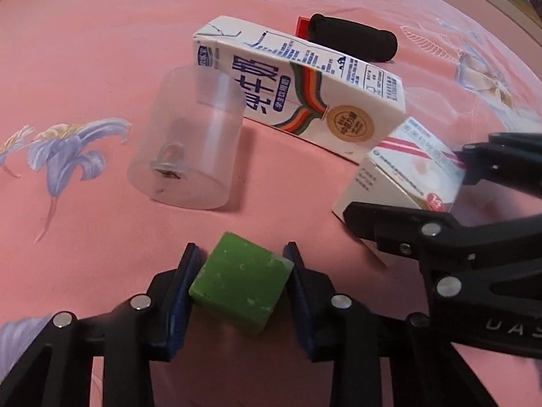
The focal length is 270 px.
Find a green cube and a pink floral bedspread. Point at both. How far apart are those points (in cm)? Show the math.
Green cube: at (241, 281), depth ≈ 8.9 cm
Pink floral bedspread: at (20, 219), depth ≈ 11.3 cm
Difference in the image plane ≈ 12.8 cm
Depth difference = 11.3 - 8.9 = 2.4 cm
Distance = √(difference in the image plane² + depth difference²) = √(12.8² + 2.4²) = 13.0 cm
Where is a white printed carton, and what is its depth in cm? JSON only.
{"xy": [319, 95], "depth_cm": 12.5}
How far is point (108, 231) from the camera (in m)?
0.116
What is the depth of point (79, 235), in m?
0.113
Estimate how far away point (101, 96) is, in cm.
17.1
